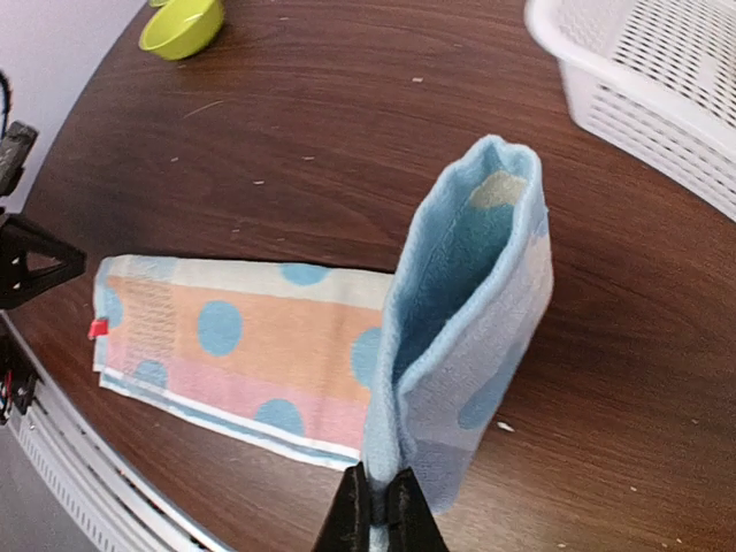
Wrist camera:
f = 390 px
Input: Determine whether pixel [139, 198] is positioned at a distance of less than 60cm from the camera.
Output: Yes.
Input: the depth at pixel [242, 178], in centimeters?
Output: Close to 32.1cm.
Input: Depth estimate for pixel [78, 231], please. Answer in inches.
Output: Estimated at 14.9in.
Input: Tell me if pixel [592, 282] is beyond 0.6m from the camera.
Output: No.
